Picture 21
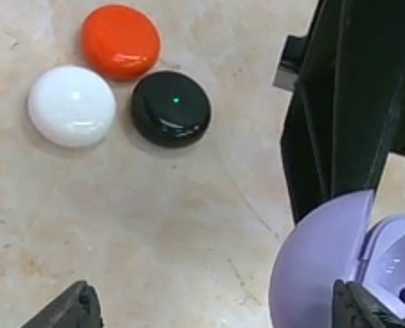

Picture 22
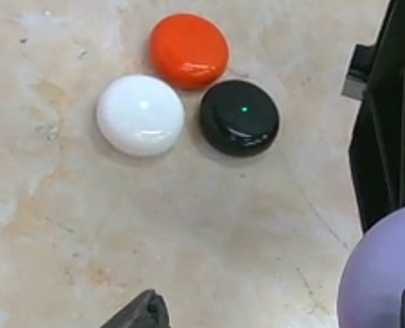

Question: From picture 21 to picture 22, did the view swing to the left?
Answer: yes

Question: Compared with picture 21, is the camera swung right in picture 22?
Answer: no

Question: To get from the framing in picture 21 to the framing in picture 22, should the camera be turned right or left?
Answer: left

